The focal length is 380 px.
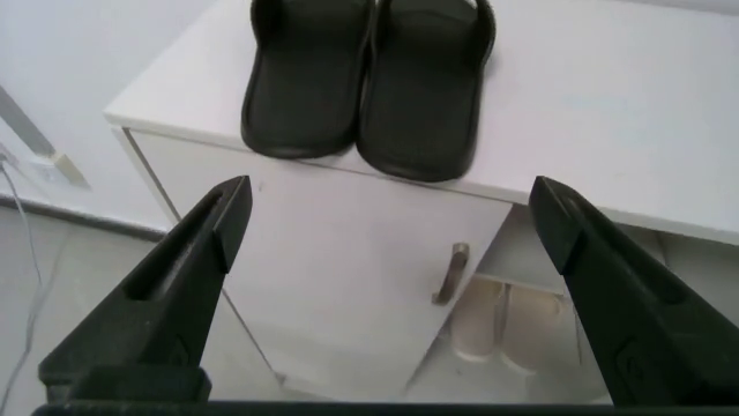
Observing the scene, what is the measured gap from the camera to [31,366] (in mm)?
902

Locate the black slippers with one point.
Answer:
(370, 75)
